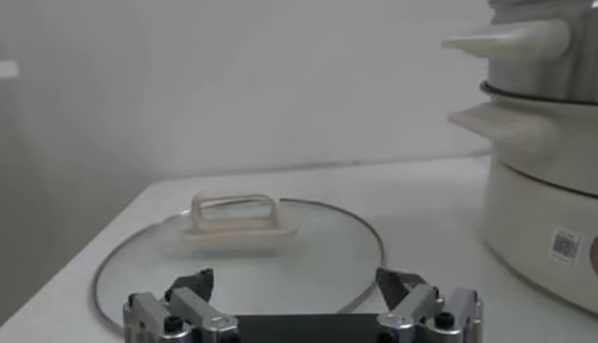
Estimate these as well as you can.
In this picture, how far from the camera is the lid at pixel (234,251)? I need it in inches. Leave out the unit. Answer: 16.9
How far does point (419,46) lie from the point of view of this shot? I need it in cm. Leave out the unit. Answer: 64.1
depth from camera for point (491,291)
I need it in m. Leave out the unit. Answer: 0.327
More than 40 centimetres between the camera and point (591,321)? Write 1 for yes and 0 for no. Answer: 0
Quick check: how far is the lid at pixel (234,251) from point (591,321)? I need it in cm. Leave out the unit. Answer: 30.2
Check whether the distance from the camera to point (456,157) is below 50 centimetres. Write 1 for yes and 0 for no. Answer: 0
